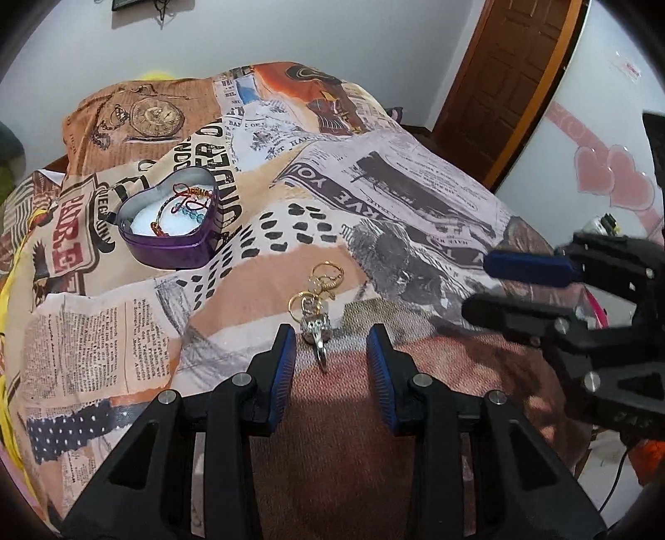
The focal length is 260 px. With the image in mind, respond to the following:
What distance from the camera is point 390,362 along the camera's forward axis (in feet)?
0.295

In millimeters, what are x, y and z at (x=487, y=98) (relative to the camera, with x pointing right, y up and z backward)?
(1113, 1224, -1290)

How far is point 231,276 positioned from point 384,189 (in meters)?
0.171

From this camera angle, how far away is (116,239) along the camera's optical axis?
184 mm

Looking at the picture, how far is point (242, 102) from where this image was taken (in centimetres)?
50.4

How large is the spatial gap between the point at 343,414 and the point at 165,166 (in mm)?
304

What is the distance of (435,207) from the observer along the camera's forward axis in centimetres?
25.4

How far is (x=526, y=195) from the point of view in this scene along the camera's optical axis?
2.901ft

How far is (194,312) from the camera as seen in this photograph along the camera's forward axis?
0.146 metres

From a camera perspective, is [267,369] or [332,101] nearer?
[267,369]

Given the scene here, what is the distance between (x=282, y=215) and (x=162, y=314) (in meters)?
0.114

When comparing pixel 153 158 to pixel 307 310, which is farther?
pixel 153 158

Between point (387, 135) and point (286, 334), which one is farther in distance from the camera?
point (387, 135)

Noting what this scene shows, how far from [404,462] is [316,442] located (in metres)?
0.038

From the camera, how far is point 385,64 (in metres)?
1.274

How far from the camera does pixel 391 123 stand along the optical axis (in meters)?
0.485

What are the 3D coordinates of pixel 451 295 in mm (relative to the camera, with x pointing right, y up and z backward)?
(72, -17, -142)

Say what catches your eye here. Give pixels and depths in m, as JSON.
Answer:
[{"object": "printed bedspread", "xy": [416, 200], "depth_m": 0.254}, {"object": "brown wooden door", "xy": [507, 83], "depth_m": 1.088}, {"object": "purple heart-shaped tin", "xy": [171, 245], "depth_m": 0.162}]
